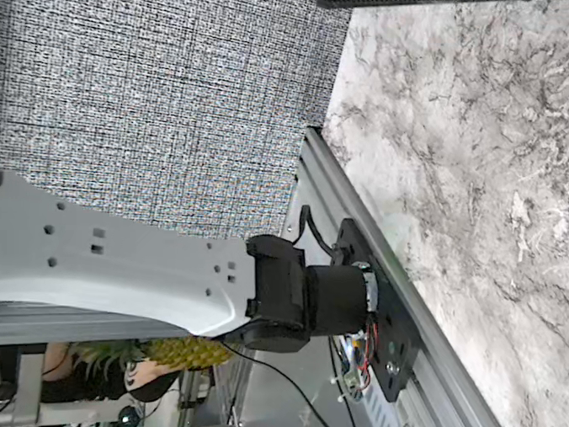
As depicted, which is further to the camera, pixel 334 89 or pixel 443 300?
pixel 334 89

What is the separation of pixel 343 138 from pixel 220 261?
269mm

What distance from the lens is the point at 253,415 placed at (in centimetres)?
96.6

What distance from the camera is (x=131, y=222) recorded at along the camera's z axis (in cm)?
45.0

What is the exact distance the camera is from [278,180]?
86.6 cm

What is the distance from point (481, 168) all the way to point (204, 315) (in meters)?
0.238

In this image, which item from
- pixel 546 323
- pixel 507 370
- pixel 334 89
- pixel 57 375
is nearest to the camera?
pixel 546 323

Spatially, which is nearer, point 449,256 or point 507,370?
point 507,370

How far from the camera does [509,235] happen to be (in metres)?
0.383

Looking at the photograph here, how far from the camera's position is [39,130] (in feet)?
2.607

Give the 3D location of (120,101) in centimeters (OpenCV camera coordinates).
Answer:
(-18.6, -13.2, 78.8)

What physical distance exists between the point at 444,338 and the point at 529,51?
228 mm

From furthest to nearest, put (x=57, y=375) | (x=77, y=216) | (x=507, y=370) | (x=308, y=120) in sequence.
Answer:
1. (x=57, y=375)
2. (x=308, y=120)
3. (x=77, y=216)
4. (x=507, y=370)

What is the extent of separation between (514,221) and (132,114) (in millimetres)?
553

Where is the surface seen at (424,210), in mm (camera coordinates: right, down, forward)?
(126, -2, 502)

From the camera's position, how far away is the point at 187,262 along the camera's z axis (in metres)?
0.470

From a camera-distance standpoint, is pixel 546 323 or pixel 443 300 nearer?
pixel 546 323

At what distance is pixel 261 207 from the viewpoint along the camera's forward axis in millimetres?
885

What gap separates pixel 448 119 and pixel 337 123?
26.6cm

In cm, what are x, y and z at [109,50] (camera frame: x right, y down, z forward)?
(-19.2, -18.3, 75.6)

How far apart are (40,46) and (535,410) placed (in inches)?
25.78

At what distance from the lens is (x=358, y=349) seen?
0.585 m

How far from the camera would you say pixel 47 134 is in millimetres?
798
